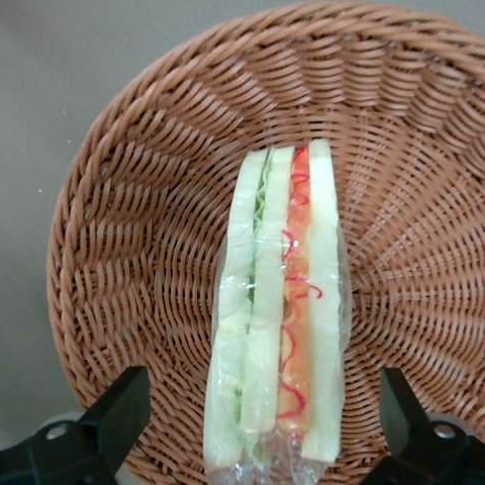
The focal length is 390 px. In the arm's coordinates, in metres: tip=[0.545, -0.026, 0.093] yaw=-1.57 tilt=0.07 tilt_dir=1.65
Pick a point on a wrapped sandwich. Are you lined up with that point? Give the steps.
Wrapped sandwich: at (279, 312)
Where the gripper would land: (267, 373)
Offset right in the image ≈ 0.007 m
Offset up in the image ≈ 0.029 m
Image right, in the arm's axes = (cos(yaw), sin(yaw)) = (cos(-1.57), sin(-1.57)) = (0.001, -1.000)
Image up, in the arm's axes = (-sin(yaw), cos(yaw)) = (1.000, 0.001)
Move = offset right * image right + offset up * image up = 0.007 * (0.001, -1.000) + 0.029 * (1.000, 0.001) = (0.029, -0.007) m
Goal = tip + move = (0.545, -0.026) + (0.029, -0.007) = (0.574, -0.033) m
Distance to move = sqrt(0.029^2 + (-0.007)^2) = 0.030 m
Lined up (within 0.02 m)? 0.030 >= 0.02, so no
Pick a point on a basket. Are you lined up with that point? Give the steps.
Basket: at (475, 201)
Where the gripper would land: (267, 373)
Offset right in the image ≈ 0.110 m
Offset up in the image ≈ 0.066 m
Image right, in the arm's axes = (cos(yaw), sin(yaw)) = (cos(-1.57), sin(-1.57)) = (0.001, -1.000)
Image up, in the arm's axes = (-sin(yaw), cos(yaw)) = (1.000, 0.001)
Move = offset right * image right + offset up * image up = 0.110 * (0.001, -1.000) + 0.066 * (1.000, 0.001) = (0.066, -0.110) m
Goal = tip + move = (0.545, -0.026) + (0.066, -0.110) = (0.611, -0.136) m
Distance to move = sqrt(0.066^2 + (-0.110)^2) = 0.128 m
Lined up (within 0.02 m)? 0.128 >= 0.02, so no
